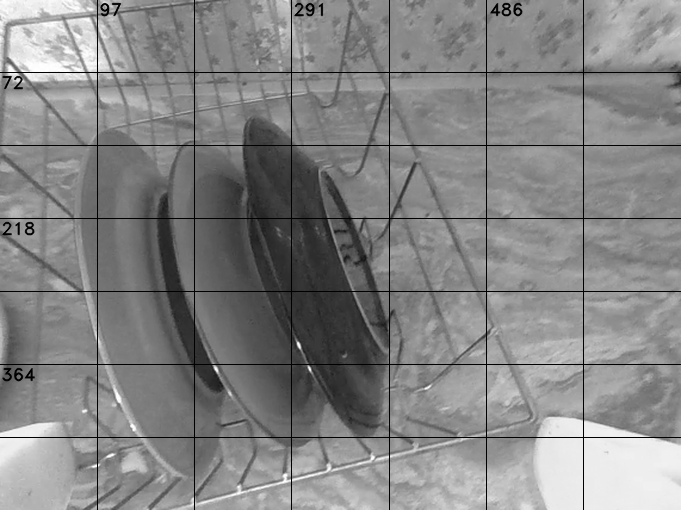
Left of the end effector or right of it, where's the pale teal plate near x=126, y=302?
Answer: Left.
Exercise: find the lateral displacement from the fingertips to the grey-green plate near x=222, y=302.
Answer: 40 mm to the left.
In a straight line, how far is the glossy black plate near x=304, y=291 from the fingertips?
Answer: 142 mm.
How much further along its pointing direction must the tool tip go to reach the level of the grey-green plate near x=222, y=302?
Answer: 135 mm.
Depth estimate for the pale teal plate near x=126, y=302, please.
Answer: 219 mm.
